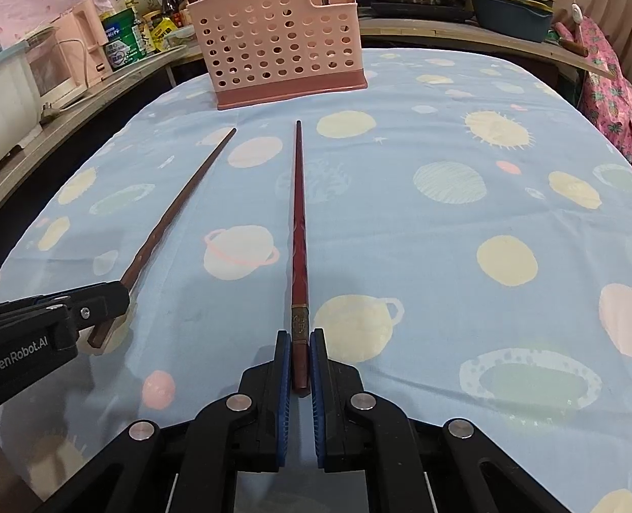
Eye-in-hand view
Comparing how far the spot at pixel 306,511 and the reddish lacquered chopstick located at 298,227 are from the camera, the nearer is the spot at pixel 306,511.
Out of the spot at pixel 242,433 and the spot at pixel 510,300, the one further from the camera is the spot at pixel 510,300.
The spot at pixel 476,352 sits 5 inches from the camera.
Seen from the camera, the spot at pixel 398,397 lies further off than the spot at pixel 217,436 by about 2 inches.
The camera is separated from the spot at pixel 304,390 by 4 inches.
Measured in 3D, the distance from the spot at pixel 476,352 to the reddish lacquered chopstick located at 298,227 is 4 inches.
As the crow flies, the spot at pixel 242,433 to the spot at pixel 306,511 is 2 inches.
